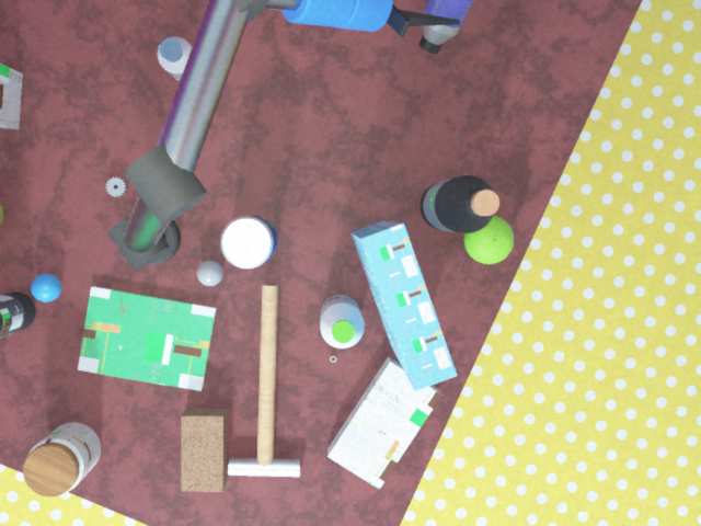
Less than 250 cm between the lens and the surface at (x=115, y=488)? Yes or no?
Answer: Yes
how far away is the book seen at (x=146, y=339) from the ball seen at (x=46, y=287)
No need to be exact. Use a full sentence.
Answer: A string stretched from the ball seen at (x=46, y=287) to the book seen at (x=146, y=339) would measure 16 cm.
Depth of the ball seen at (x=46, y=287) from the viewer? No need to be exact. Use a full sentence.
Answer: The distance from the camera to the ball seen at (x=46, y=287) is 109 cm.
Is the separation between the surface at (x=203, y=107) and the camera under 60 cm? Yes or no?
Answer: No
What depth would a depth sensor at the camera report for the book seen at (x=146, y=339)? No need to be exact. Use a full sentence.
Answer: From where the picture was taken, the book seen at (x=146, y=339) is about 113 cm away.
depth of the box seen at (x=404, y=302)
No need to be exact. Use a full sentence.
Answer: The box seen at (x=404, y=302) appears at a camera distance of 84 cm.
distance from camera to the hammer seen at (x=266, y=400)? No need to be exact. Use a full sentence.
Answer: From the lens, the hammer seen at (x=266, y=400) is about 112 cm away.
